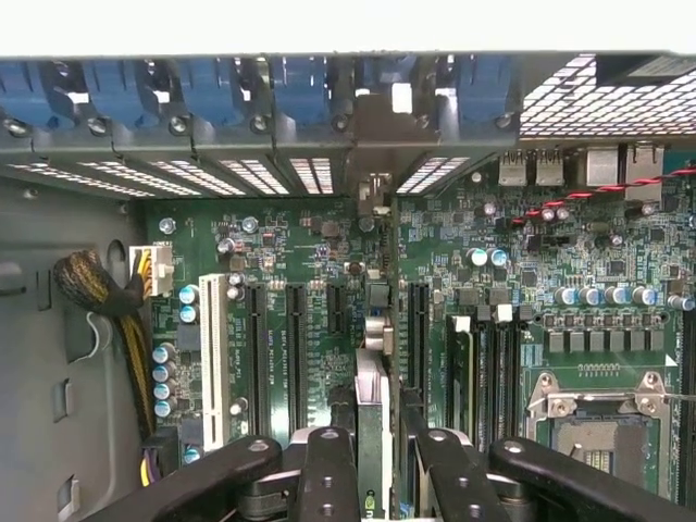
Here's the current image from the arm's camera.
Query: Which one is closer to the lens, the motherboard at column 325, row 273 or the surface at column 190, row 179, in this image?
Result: the surface at column 190, row 179
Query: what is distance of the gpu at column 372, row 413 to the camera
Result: 0.132 meters
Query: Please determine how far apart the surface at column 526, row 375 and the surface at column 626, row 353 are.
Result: 0.054 meters
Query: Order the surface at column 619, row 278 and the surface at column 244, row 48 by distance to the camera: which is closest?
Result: the surface at column 244, row 48
